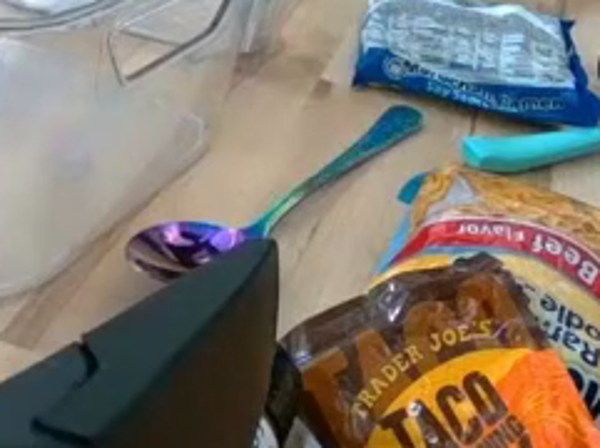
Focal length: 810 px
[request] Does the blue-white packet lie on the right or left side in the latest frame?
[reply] right
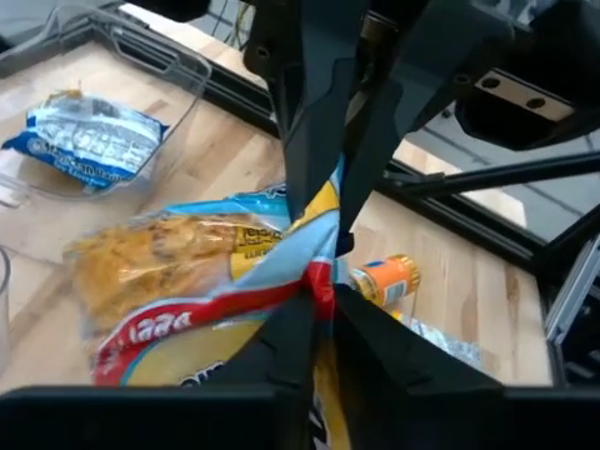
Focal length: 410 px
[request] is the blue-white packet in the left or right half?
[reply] left
